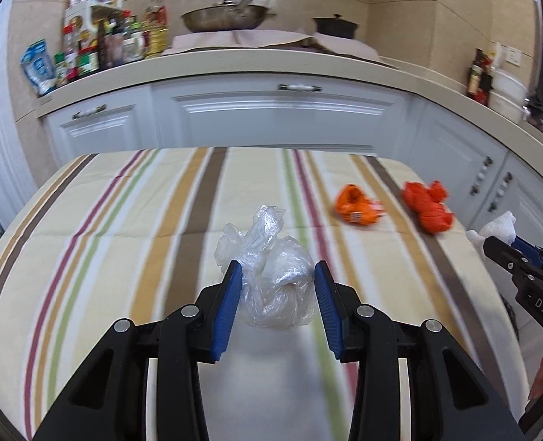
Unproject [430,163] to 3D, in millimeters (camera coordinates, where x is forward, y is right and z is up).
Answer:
(600, 507, 179)

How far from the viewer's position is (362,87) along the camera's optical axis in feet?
1.847

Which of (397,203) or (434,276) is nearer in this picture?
(434,276)

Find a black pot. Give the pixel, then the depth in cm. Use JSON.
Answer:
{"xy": [335, 25], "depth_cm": 61.3}

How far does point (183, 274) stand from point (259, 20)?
0.817 m

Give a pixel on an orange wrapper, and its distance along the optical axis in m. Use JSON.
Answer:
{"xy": [355, 210], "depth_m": 0.251}

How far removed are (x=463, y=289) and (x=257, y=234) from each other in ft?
0.810

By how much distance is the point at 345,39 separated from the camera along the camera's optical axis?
0.613 metres

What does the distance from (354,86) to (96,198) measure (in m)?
0.681

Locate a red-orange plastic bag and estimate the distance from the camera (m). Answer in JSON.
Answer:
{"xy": [427, 208], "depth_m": 0.250}

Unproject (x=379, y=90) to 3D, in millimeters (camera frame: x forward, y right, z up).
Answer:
(574, 328, 398)

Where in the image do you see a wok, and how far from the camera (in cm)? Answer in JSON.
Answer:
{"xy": [222, 18], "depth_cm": 50.4}

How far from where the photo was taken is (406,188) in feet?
0.979

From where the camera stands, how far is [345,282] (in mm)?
206

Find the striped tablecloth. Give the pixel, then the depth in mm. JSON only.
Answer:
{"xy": [135, 223], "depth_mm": 251}

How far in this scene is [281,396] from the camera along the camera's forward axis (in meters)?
0.131

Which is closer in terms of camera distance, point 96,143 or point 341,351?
point 341,351

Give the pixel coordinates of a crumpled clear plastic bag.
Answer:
(274, 279)

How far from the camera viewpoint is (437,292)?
7.50 inches

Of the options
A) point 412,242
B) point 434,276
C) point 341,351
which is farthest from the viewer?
point 412,242

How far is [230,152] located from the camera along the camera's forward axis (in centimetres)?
39.6

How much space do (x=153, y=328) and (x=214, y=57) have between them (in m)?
0.572

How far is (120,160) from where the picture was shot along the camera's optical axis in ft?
1.228
